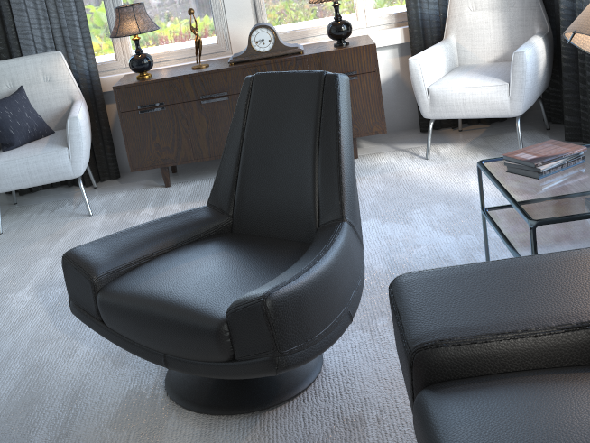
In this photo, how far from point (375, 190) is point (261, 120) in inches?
55.5

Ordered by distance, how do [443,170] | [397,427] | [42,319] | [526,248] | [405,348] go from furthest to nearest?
[443,170] → [42,319] → [526,248] → [397,427] → [405,348]

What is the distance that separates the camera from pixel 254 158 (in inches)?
98.9

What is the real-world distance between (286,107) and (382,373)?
83 cm

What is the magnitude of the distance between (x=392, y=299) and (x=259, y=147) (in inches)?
33.2

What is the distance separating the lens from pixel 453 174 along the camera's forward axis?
386 cm

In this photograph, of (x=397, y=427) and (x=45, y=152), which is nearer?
(x=397, y=427)

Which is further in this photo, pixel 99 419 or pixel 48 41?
pixel 48 41

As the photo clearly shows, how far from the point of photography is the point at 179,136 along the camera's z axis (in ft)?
13.9

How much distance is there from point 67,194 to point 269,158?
2.43m

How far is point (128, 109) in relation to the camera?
4182mm

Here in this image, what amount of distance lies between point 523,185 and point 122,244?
1.20 m

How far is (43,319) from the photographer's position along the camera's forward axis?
2975 millimetres

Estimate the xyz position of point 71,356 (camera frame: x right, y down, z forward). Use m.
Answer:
(-0.75, 0.45, 2.67)

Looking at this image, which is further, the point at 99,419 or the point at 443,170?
the point at 443,170

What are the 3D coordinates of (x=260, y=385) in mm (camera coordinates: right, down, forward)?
(-99, 456, 2273)

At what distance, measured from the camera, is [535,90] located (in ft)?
12.7

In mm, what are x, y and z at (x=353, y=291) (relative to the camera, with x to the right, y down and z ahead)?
(153, 186, 2178)

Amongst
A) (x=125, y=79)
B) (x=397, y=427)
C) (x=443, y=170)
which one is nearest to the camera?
(x=397, y=427)

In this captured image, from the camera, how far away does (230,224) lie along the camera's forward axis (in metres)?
2.57

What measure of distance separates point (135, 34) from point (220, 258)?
2.12 m

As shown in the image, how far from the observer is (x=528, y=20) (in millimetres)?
4132

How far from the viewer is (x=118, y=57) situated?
15.0 ft
